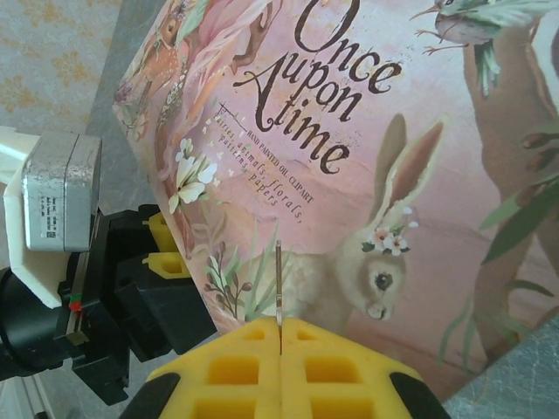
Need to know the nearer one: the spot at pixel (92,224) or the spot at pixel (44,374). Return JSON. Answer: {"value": "spot at pixel (92,224)"}
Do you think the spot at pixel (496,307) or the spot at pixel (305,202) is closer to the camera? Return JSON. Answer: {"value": "spot at pixel (496,307)"}
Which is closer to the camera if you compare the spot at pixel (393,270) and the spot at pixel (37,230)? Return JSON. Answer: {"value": "spot at pixel (393,270)"}
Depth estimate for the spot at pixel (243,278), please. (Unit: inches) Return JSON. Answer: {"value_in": 5.1}
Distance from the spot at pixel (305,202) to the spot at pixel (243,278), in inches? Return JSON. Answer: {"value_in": 1.5}
